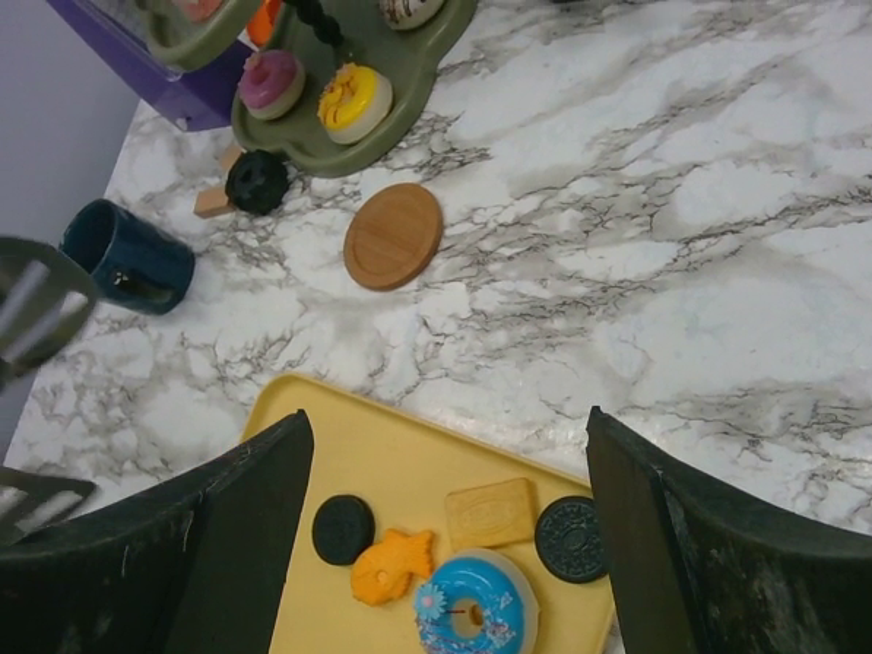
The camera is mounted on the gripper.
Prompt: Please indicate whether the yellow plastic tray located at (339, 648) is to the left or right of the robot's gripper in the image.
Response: left

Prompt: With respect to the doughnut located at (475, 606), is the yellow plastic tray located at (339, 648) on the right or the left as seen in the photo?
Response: left

